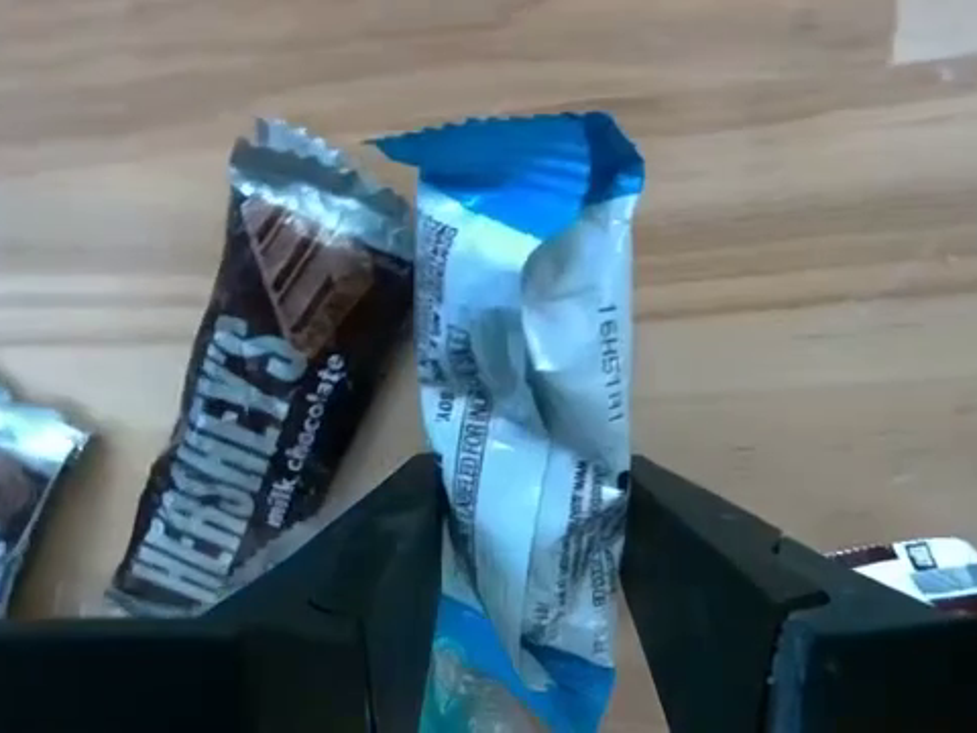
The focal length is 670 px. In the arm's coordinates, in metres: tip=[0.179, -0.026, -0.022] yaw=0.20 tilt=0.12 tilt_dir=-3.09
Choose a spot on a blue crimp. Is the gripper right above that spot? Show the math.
Blue crimp: at (513, 151)
Where the gripper would land: (540, 479)
Error right in the image: about -0.005 m
Error up in the image: about 0.052 m
Image right, in the arm's axes = (cos(yaw), sin(yaw)) = (cos(0.20), sin(0.20)) = (0.980, 0.199)
Image up, in the arm's axes = (-sin(yaw), cos(yaw)) = (-0.199, 0.980)
Move = error right * image right + error up * image up = -0.005 * (0.980, 0.199) + 0.052 * (-0.199, 0.980) = (-0.015, 0.050) m
New position = tip + move = (0.179, -0.026) + (-0.015, 0.050) = (0.164, 0.024) m
Distance to move = sqrt((-0.015)^2 + 0.050^2) = 0.052 m
Lined up (within 0.02 m)? 0.052 >= 0.02, so no
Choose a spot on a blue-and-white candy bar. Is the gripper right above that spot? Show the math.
Blue-and-white candy bar: at (524, 347)
Where the gripper would land: (540, 479)
Error right in the image: about -0.002 m
Error up in the image: about 0.028 m
Image right, in the arm's axes = (cos(yaw), sin(yaw)) = (cos(0.20), sin(0.20)) = (0.980, 0.199)
Image up, in the arm's axes = (-sin(yaw), cos(yaw)) = (-0.199, 0.980)
Move = error right * image right + error up * image up = -0.002 * (0.980, 0.199) + 0.028 * (-0.199, 0.980) = (-0.008, 0.027) m
New position = tip + move = (0.179, -0.026) + (-0.008, 0.027) = (0.171, 0.001) m
Distance to move = sqrt((-0.008)^2 + 0.027^2) = 0.028 m
Lined up (within 0.02 m)? 0.028 >= 0.02, so no
